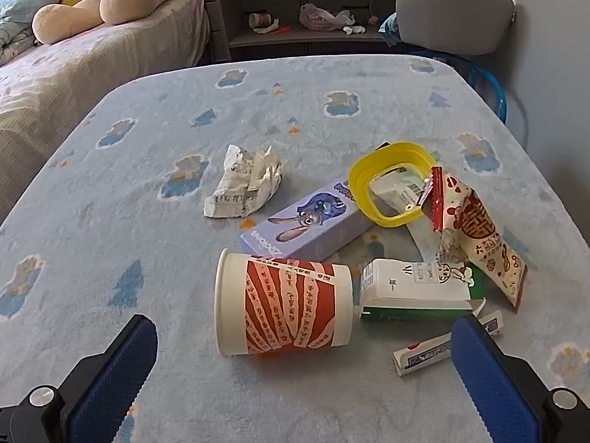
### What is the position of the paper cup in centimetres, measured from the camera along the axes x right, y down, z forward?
(-1.7, 4.4, 20.4)

